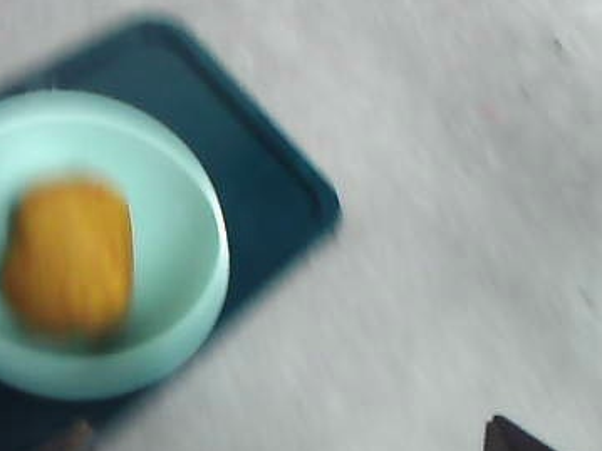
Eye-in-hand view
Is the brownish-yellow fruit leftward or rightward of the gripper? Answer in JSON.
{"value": "left"}
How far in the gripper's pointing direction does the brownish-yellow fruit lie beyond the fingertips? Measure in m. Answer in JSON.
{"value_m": 0.190}
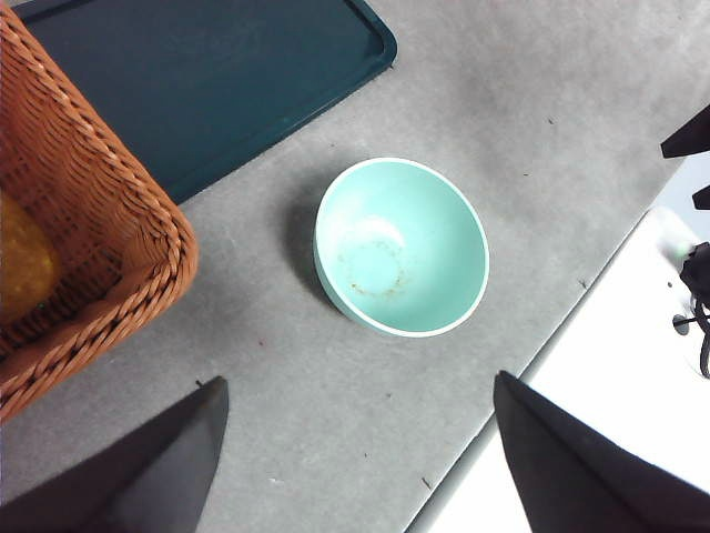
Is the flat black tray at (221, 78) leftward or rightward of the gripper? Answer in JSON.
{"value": "left"}
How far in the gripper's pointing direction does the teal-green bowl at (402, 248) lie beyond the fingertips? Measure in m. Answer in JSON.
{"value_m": 0.255}
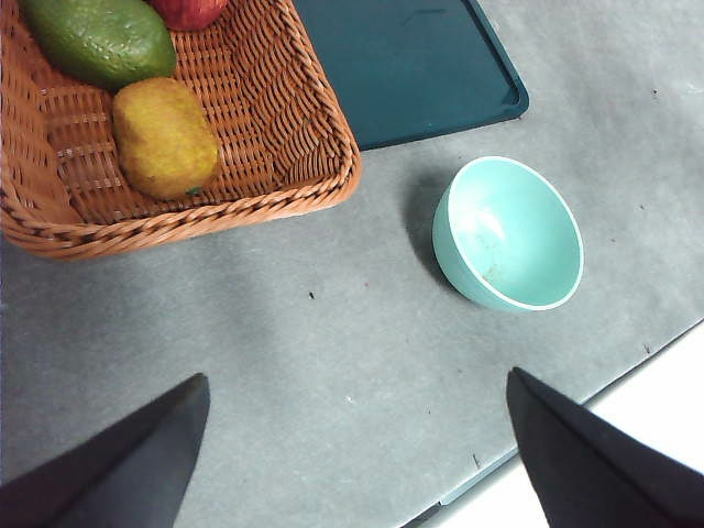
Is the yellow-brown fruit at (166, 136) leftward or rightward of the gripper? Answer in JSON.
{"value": "left"}
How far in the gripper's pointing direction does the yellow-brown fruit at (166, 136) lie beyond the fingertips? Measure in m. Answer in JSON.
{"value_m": 0.173}
